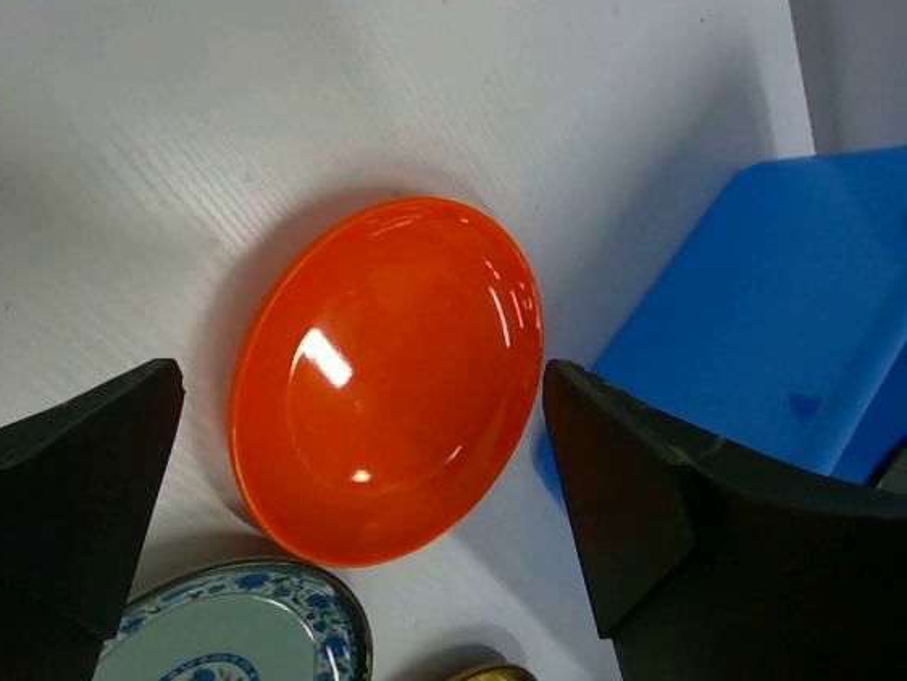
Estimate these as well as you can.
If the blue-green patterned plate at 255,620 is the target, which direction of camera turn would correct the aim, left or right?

Left

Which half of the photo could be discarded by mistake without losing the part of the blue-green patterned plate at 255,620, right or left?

Right

